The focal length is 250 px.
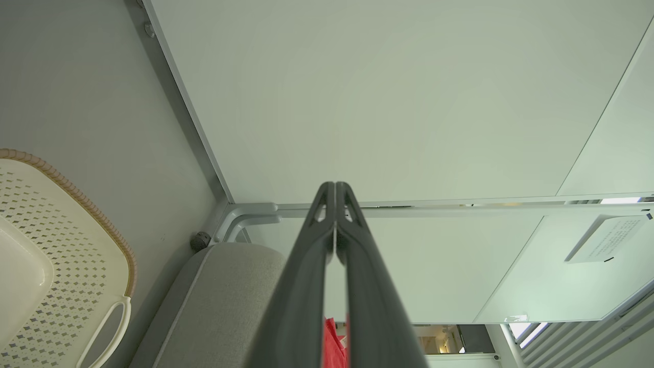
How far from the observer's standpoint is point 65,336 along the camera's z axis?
0.342 m

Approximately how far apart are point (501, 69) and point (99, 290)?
3.062 ft

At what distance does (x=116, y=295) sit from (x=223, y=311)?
231mm

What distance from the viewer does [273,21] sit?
556mm

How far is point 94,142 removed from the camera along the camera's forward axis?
48.9 centimetres

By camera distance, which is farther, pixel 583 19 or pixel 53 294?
pixel 583 19

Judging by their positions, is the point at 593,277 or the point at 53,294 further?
the point at 593,277

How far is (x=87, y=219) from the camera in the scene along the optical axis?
34.8cm

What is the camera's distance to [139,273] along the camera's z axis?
0.589 meters

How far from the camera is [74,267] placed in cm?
39.2

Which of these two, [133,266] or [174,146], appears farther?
[174,146]

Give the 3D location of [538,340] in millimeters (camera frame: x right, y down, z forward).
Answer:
(2752, 2141, 3097)

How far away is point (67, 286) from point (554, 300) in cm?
196.0

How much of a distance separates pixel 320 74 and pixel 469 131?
17.56 inches

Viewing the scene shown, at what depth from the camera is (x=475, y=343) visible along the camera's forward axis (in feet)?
13.327

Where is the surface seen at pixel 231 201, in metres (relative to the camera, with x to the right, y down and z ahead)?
(-0.354, 0.090, 0.926)

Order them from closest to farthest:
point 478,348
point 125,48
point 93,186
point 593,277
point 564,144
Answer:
point 93,186
point 125,48
point 564,144
point 593,277
point 478,348

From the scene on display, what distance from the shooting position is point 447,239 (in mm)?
1007

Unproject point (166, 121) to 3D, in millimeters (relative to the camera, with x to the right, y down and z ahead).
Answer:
(-455, -157, 697)

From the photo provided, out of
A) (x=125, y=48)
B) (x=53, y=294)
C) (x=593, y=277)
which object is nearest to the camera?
(x=53, y=294)

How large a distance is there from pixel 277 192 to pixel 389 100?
484 mm

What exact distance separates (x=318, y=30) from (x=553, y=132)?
70.1 cm

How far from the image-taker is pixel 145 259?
608 millimetres
